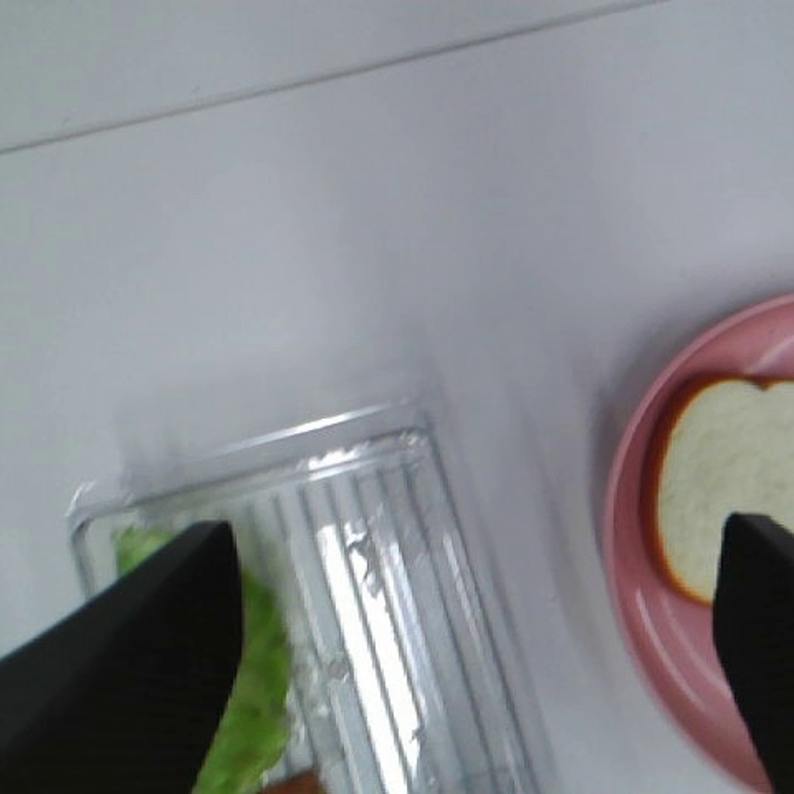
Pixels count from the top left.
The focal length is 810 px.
Relative to the jaws, the side-to-side position of the plate at [636, 531] is 67 millimetres right.
The forward distance from the fingertips along the gripper's pointing direction to the plate at [636, 531] is 182 millimetres.
